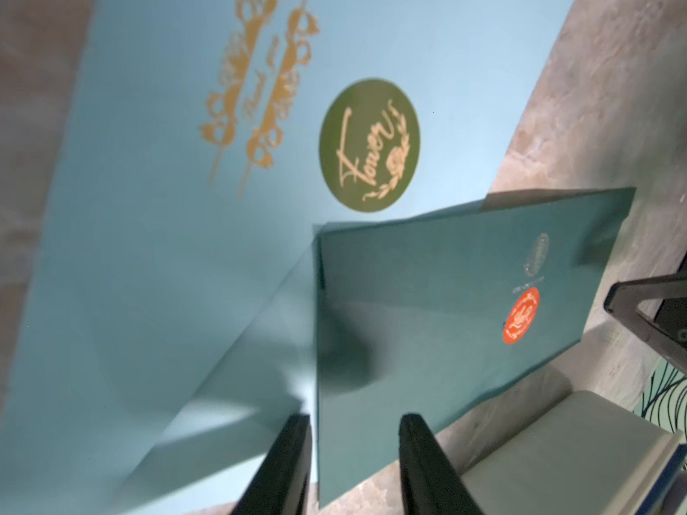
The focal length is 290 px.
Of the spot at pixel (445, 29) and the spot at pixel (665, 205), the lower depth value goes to the spot at pixel (445, 29).
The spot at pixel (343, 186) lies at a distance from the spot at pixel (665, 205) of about 292 mm.
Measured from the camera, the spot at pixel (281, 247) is 72 mm away.
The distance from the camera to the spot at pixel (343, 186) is 75 mm.
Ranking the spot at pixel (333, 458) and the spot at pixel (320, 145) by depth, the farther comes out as the spot at pixel (333, 458).
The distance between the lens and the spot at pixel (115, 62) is 50 mm.
